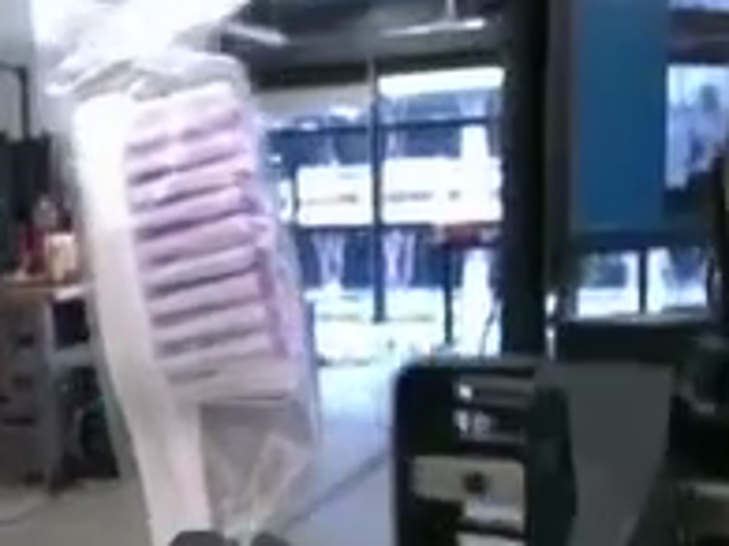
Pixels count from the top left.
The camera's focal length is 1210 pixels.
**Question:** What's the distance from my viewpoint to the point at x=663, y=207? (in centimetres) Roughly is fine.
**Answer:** around 116 centimetres

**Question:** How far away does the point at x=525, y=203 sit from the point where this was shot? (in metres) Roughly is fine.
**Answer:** around 1.17 metres

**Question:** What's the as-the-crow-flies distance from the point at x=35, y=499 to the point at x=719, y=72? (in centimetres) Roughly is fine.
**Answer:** around 368 centimetres

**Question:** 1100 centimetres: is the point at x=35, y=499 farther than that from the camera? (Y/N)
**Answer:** N

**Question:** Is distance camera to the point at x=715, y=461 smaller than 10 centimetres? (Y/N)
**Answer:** N

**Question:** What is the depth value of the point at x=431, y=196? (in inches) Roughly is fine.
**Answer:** around 202 inches

